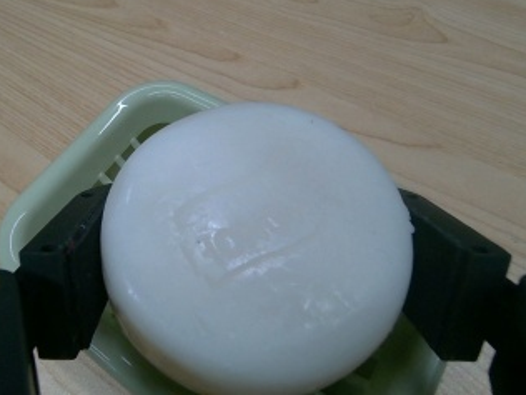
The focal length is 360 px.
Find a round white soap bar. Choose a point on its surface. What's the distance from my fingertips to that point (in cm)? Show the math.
Where the fingertips would meet: at (242, 215), depth ~ 11.2 cm
Round white soap bar: at (257, 229), depth ~ 6.8 cm
Ahead = object depth - fingertip depth = 6.8 - 11.2 = -4.4 cm
Right of the fingertips ~ -0.1 cm
Down from the fingertips ~ 0.0 cm
Straight-line distance = sqrt(ahead**2 + right**2 + down**2) = sqrt((-4.4)**2 + (-0.1)**2 + 0.0**2) = 4.4 cm
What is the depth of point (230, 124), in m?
0.080
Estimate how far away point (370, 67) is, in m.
0.168
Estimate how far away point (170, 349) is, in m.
0.062
